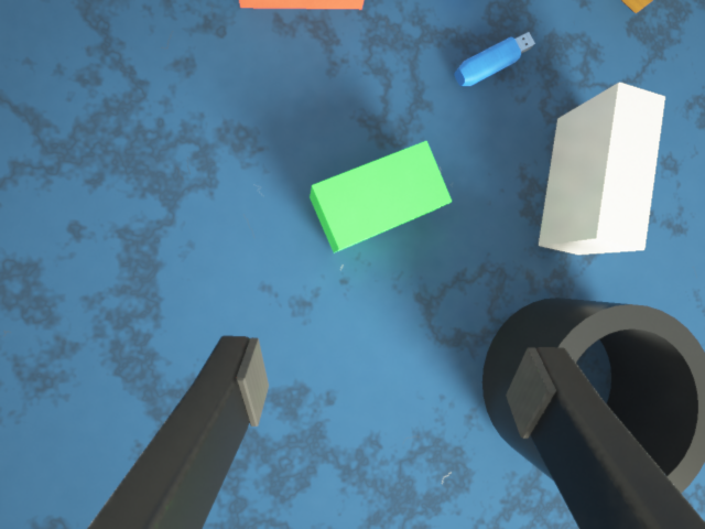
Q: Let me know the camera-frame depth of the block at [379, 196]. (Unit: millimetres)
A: ~171 mm
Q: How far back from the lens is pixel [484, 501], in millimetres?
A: ~203 mm
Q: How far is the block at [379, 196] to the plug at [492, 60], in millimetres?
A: ~112 mm
